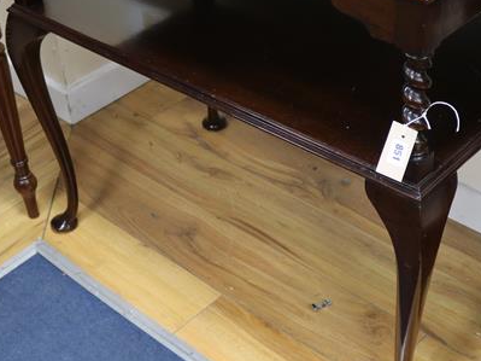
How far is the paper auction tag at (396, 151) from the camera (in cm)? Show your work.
Opposite edges: (406, 124), (387, 177)
Actual size ≈ 7.0 cm
Apparent size = √((406 − 387)² + (177 − 124)²) = 56 px
Focal length ≈ 920 px
Depth = focal length × actual size ÷ apparent size = 920 × 7.0 ÷ 56 = 115.0 cm
